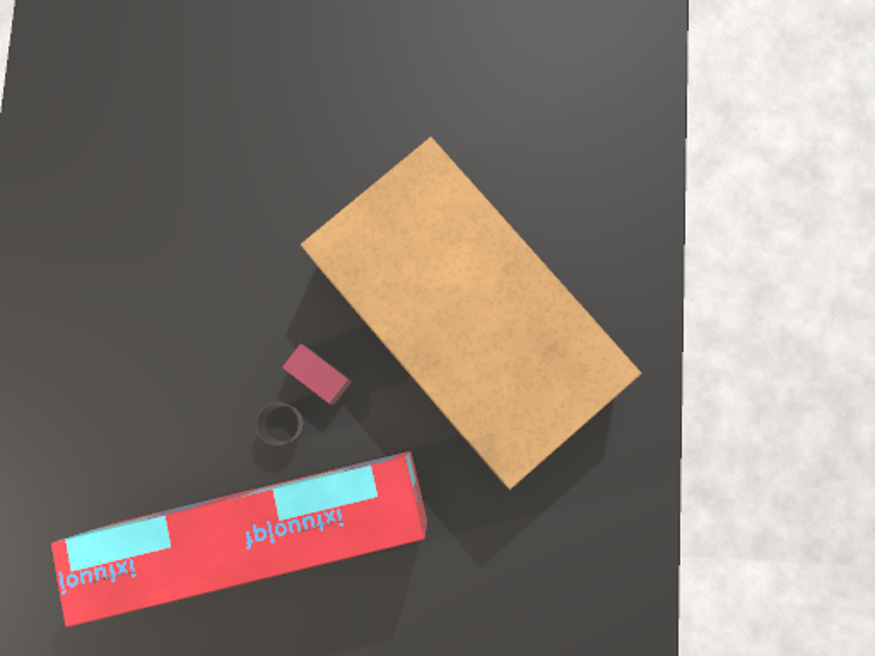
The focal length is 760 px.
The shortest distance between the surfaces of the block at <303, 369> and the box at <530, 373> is 4.1 centimeters.
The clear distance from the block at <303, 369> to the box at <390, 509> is 5.3 centimeters.
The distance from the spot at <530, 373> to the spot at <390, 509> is 14.1 centimeters.
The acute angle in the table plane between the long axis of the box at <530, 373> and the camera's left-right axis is 49 degrees.
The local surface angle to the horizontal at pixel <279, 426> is 1 degree.
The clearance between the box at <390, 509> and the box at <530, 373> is 4.0 centimeters.
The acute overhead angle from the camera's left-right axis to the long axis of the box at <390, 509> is 14 degrees.
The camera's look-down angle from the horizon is 83 degrees.
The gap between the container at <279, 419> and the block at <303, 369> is 2.0 centimeters.
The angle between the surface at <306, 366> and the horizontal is 0 degrees.
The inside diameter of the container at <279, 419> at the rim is 3.3 centimeters.
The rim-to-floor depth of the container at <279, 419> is 2.4 centimeters.
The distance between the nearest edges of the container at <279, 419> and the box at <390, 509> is 2.9 centimeters.
